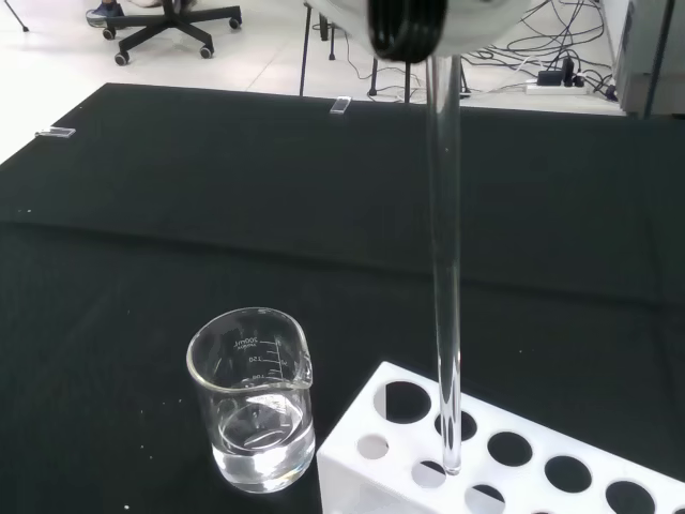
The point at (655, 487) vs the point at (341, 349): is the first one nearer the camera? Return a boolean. True
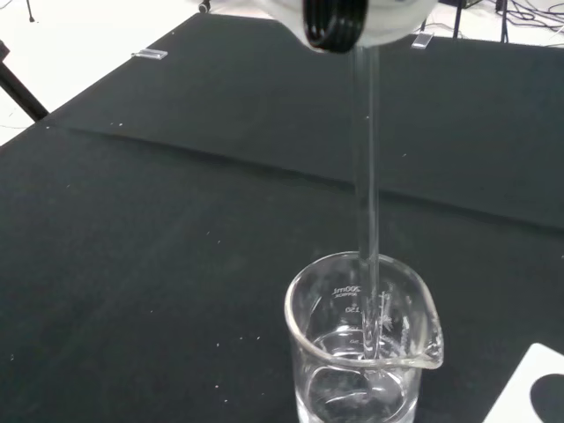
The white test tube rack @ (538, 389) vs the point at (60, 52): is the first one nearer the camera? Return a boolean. True
